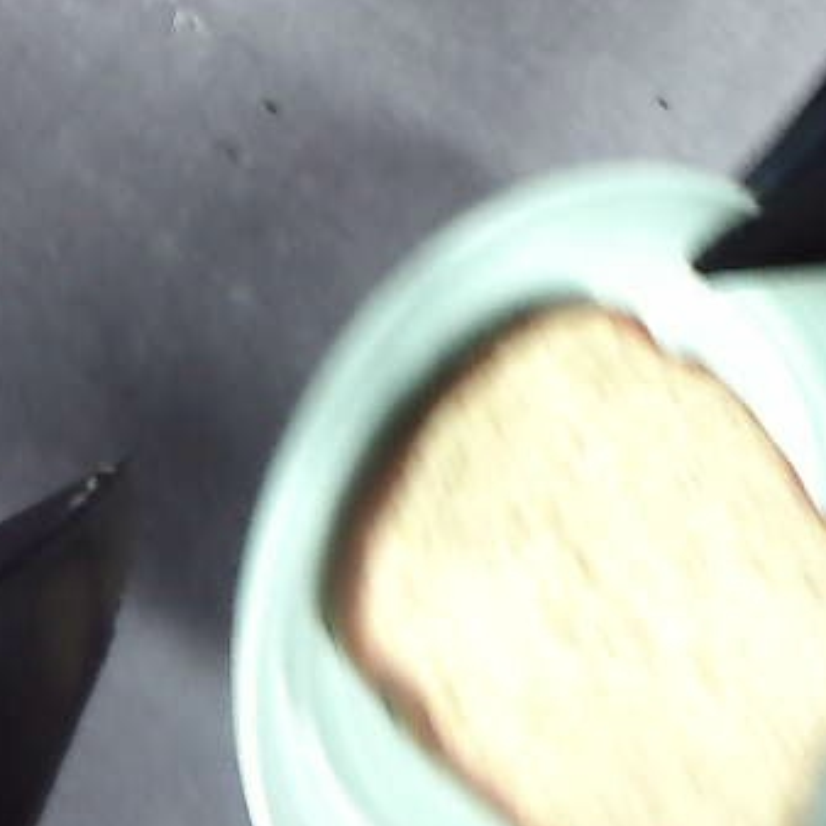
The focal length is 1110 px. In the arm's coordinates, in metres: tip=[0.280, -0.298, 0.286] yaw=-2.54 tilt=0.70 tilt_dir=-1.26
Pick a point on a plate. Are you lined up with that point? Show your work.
Plate: at (296, 585)
Where the gripper would land if lowered vertically: (404, 541)
Error right in the picture: about -0.019 m
Error up in the picture: about -0.009 m
Picture right, in the arm's axes = (cos(yaw), sin(yaw)) = (cos(-2.54), sin(-2.54)) = (-0.824, -0.566)
Picture up, in the arm's axes = (-sin(yaw), cos(yaw)) = (0.566, -0.824)
Move = error right * picture right + error up * picture up = -0.019 * (-0.824, -0.566) + (-0.009) * (0.566, -0.824) = (0.011, 0.018) m
New position = tip + move = (0.280, -0.298) + (0.011, 0.018) = (0.291, -0.280) m
Length of the move = sqrt(0.011^2 + 0.018^2) = 0.021 m
Lined up (within 0.02 m)? 0.021 >= 0.02, so no
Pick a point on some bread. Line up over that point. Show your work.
Bread: at (617, 607)
Where the gripper would land if lowered vertically: (404, 541)
Error right in the picture: about 0.044 m
Error up in the picture: about -0.012 m
Picture right, in the arm's axes = (cos(yaw), sin(yaw)) = (cos(-2.54), sin(-2.54)) = (-0.824, -0.566)
Picture up, in the arm's axes = (-sin(yaw), cos(yaw)) = (0.566, -0.824)
Move = error right * picture right + error up * picture up = 0.044 * (-0.824, -0.566) + (-0.012) * (0.566, -0.824) = (-0.043, -0.015) m
New position = tip + move = (0.280, -0.298) + (-0.043, -0.015) = (0.237, -0.313) m
Length of the move = sqrt((-0.043)^2 + (-0.015)^2) = 0.046 m
Already lined up (within 0.02 m)? 0.046 >= 0.02, so no
